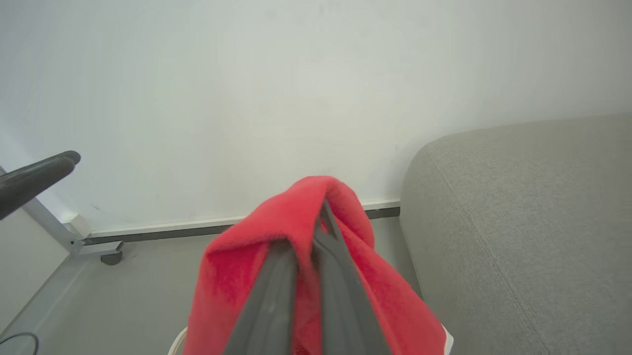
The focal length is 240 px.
<question>How much larger is the depth of point (63, 127) than that of point (65, 69)?
(a) 39.7 centimetres (b) 9.2 centimetres (c) 19.1 centimetres</question>
<answer>b</answer>
<question>Quick check: how far is point (65, 69) from point (410, 93)?
(a) 47.1 centimetres (b) 13.9 centimetres (c) 25.6 centimetres (d) 86.4 centimetres</question>
<answer>d</answer>
<question>What's the range from the camera to point (410, 93)?
(a) 58.0 centimetres (b) 100.2 centimetres</question>
<answer>a</answer>
<question>Camera distance of point (335, 85)?
(a) 87.6 centimetres (b) 133.3 centimetres (c) 57.6 centimetres</question>
<answer>c</answer>
